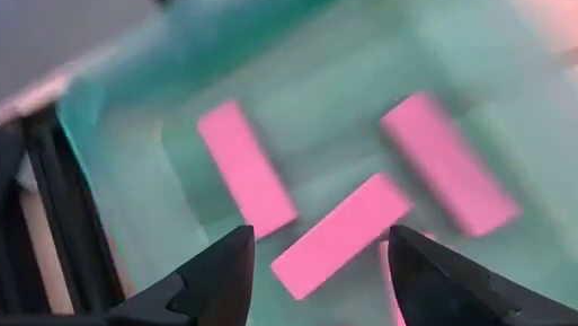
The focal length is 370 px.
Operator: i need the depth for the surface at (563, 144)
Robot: 18.2 centimetres
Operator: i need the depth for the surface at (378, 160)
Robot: 20.2 centimetres
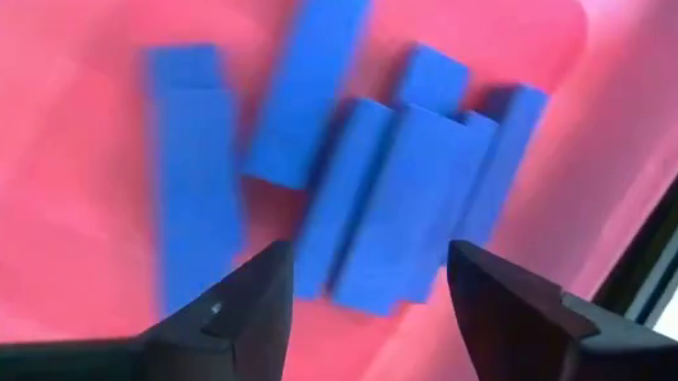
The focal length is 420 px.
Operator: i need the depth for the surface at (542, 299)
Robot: 7.4 centimetres
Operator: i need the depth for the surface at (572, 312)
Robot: 6.9 centimetres
